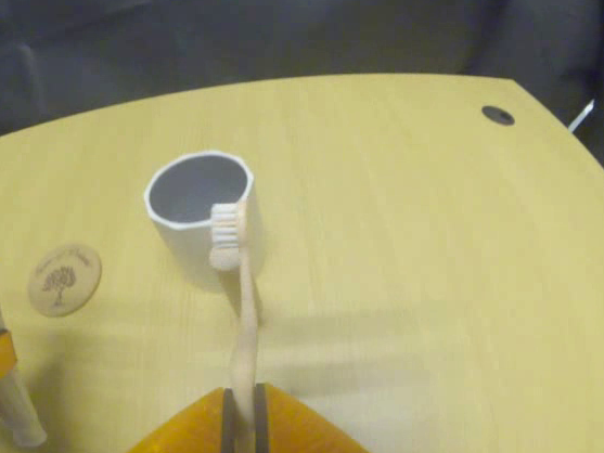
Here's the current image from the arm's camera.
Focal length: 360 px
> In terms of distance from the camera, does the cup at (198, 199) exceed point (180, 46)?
no
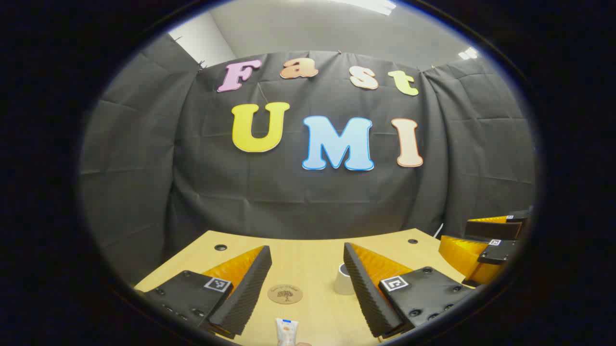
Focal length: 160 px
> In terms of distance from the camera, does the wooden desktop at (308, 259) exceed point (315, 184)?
no
